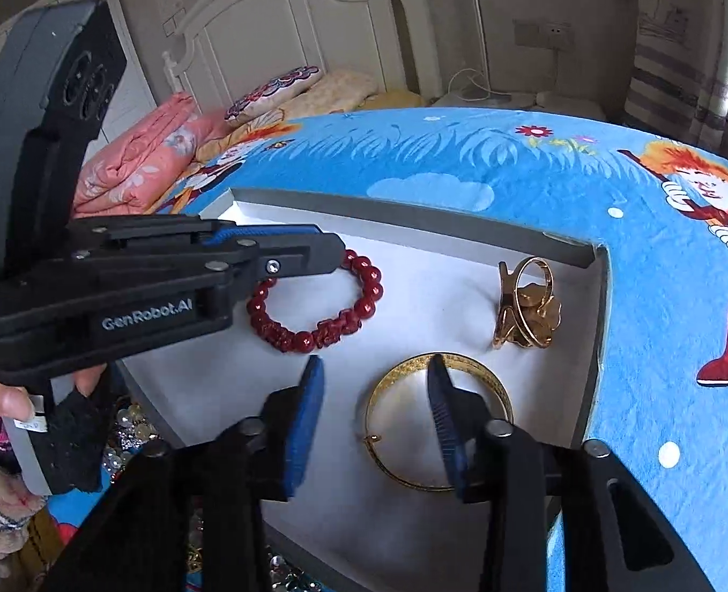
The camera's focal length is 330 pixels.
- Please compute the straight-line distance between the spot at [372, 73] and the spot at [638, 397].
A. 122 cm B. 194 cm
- A
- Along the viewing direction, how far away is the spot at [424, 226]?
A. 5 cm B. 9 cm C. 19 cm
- C
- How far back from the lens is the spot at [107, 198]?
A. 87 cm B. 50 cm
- A
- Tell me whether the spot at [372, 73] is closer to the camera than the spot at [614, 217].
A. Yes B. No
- B
